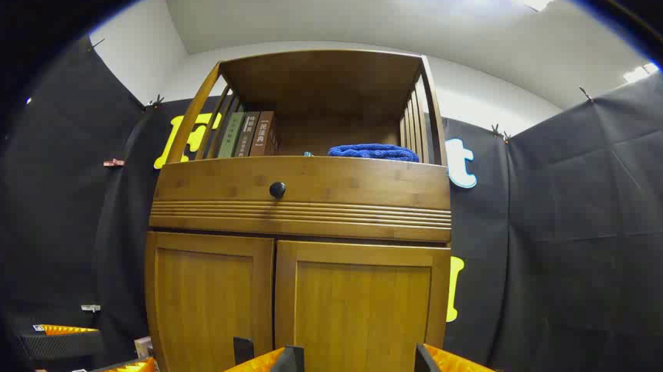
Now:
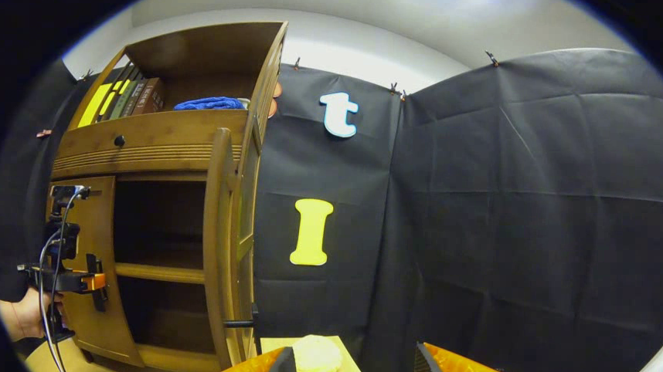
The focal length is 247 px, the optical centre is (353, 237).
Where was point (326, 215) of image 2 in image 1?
[458, 271]
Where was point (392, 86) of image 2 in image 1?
[494, 128]
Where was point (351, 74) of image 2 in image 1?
[455, 116]
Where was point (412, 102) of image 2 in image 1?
[518, 145]
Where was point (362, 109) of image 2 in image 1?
[476, 156]
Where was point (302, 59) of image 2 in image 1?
hidden
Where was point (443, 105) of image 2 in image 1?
[553, 148]
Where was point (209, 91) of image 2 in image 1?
[328, 134]
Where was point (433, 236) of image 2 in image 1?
[563, 284]
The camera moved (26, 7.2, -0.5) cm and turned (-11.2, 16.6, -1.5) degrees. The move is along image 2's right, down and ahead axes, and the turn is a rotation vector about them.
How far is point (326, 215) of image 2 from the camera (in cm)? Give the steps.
In image 1: (458, 271)
Lens distortion: too large to triangulate
Depth by eye ~ 108.1 cm
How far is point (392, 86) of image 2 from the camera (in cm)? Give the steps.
In image 1: (494, 128)
Lens distortion: too large to triangulate
Depth by eye ~ 116.5 cm
